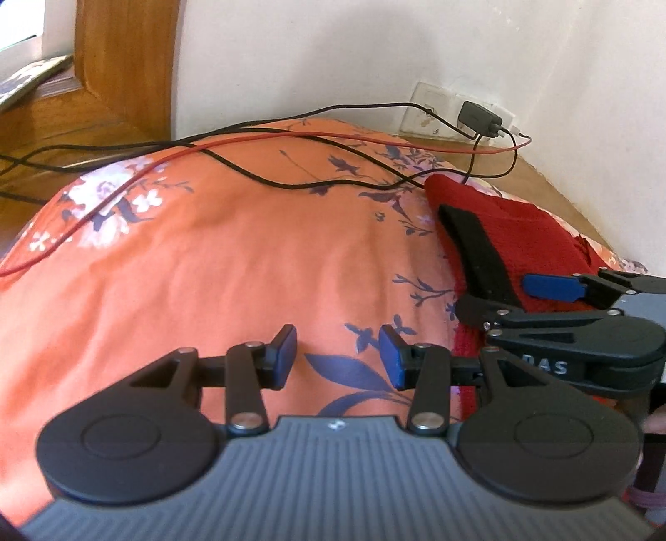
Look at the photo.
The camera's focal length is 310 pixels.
3D dist point [132, 300] to point [119, 153]	17.4 centimeters
est. distance point [312, 149] to point [229, 90]	11.8 centimeters
distance from camera to point [132, 300]	15.6 centimeters
point [119, 153] z distance from camera	23.3 centimeters
point [514, 430]-point [229, 90] closer to camera	point [514, 430]
depth reading for point [344, 323]	18.3 centimeters
